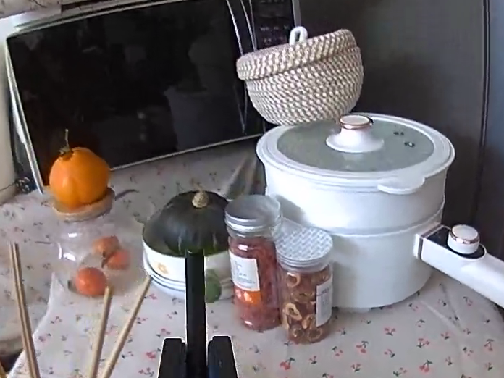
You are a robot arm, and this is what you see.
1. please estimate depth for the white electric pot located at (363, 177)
40.8 centimeters
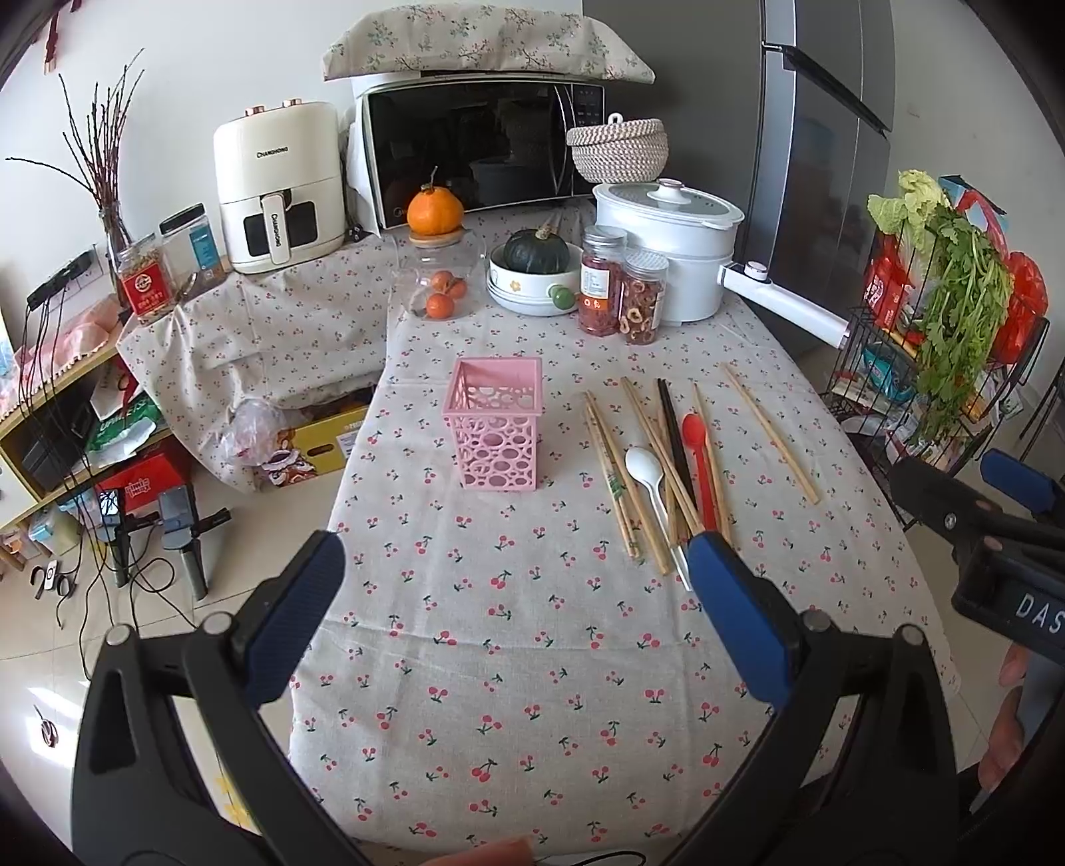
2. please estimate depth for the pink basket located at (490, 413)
30.6 centimeters
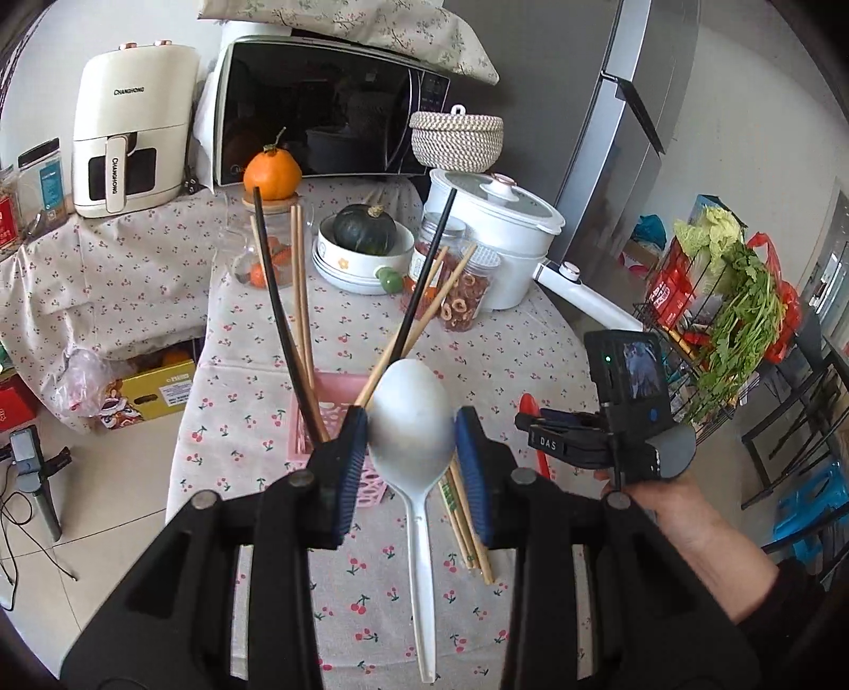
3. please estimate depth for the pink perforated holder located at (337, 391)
24.5 centimeters
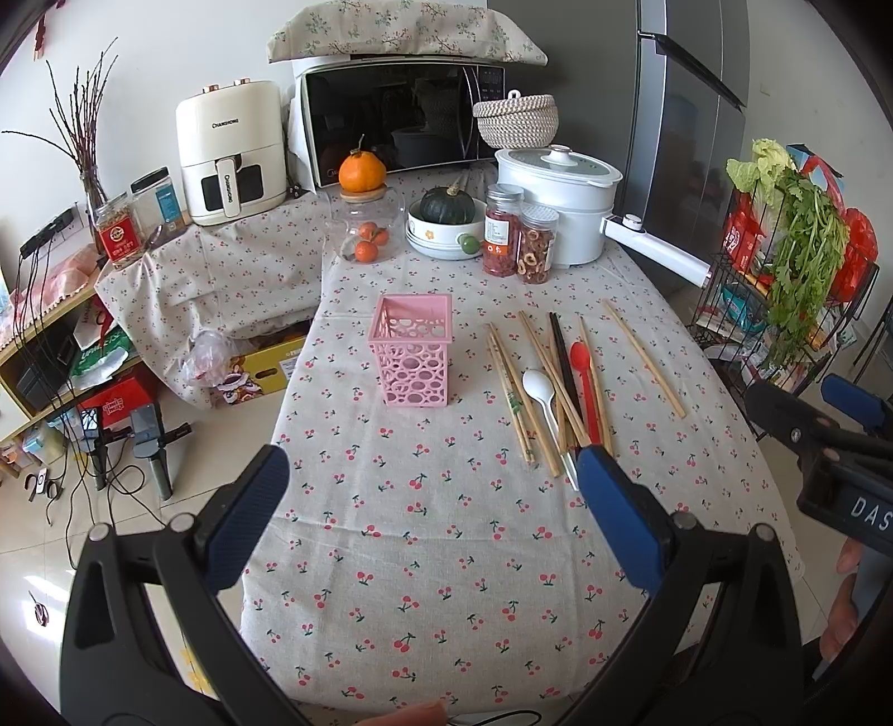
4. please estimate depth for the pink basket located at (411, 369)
33.2 centimeters
